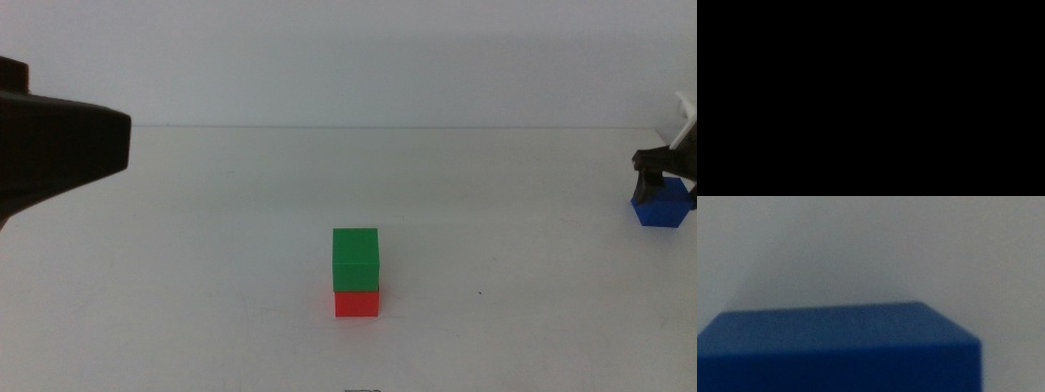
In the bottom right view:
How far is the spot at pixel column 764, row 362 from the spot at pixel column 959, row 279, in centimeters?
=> 7.4 cm
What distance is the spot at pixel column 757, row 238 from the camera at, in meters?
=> 0.158 m
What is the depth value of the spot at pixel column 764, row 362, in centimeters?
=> 10.5 cm
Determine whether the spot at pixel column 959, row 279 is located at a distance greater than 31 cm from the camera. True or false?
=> false
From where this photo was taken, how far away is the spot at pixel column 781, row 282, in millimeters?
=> 159 mm
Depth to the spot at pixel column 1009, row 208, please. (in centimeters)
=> 16.3 cm
